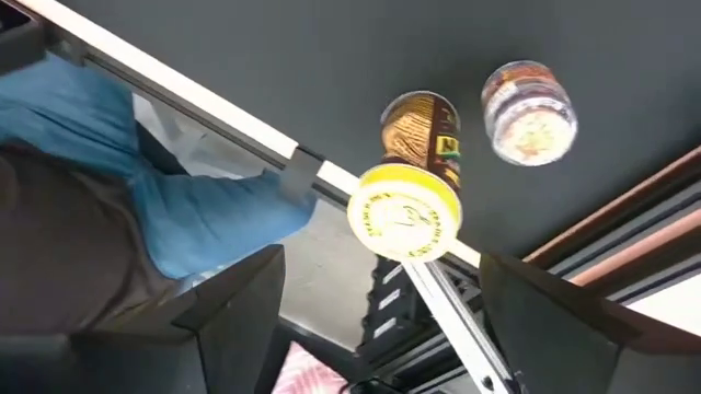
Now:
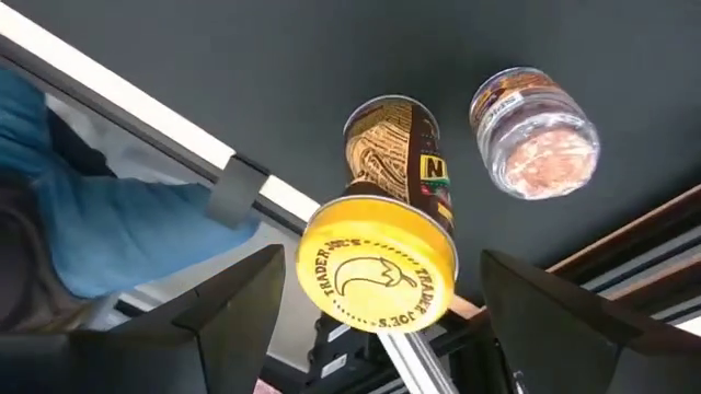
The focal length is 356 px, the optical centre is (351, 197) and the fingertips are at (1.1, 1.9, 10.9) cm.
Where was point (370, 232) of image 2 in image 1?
[398, 188]
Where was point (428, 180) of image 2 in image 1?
[442, 154]
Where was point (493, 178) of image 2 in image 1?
[494, 150]
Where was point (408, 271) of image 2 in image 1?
[424, 214]
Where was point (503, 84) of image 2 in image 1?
[504, 76]
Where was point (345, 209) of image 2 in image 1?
[381, 172]
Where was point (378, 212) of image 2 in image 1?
[403, 174]
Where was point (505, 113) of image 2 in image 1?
[504, 99]
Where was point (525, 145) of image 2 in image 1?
[516, 122]
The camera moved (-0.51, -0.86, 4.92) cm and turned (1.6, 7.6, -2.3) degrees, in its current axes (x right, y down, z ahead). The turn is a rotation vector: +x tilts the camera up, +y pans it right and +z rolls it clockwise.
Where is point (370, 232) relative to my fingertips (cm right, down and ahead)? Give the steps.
Same point in image 1: (398, 188)
Lens distortion: small
Corrected for the turn = (398, 188) rotated by (-1.6, -7.6, 2.3) degrees = (351, 199)
Disparity in y = 199 - 232 = -33 px
Pixels from centre = 199 - 197 = 2 px
Depth = (focal length × move down - pixels from centre × move ahead) / disparity = (356 × (-0.86) - 2 × 4.92) / (-33) = (-306.16 - 9.84) / (-33) = -316 / (-33) = 9.6 cm
Right of the camera = (x - centre x) × depth / focal length = (370 - 351) × 9.6 / 356 = 0.5 cm
Down from the camera = (y - centre y) × depth / focal length = (232 - 197) × 9.6 / 356 = 0.9 cm
Offset = (right, down, depth) - fingertips = (0.5, 0.9, 9.6) - (1.1, 1.9, 10.9) = (-0.6, -1.0, -1.3) cm
Between the fingers? maybe
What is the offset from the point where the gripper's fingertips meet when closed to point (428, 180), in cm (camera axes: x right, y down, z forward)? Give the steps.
Same point in image 1: (442, 154)
Lens distortion: small
Corrected for the turn = (442, 154) rotated by (-1.6, -7.6, 2.3) degrees = (394, 168)
Disparity in x = 394 - 428 = -34 px
Pixels from centre = 394 - 351 = 43 px
Depth = (focal length × move right - pixels from centre × move ahead) / disparity = (356 × (-0.51) - 43 × 4.92) / (-34) = (-181.56 - 211.56) / (-34) = -393.12 / (-34) = 11.6 cm
Right of the camera = (x - centre x) × depth / focal length = (428 - 351) × 11.6 / 356 = 2.5 cm
Down from the camera = (y - centre y) × depth / focal length = (180 - 197) × 11.6 / 356 = -0.6 cm
Offset = (right, down, depth) - fingertips = (2.5, -0.6, 11.6) - (1.1, 1.9, 10.9) = (1.4, -2.5, 0.7) cm
Between the fingers? no
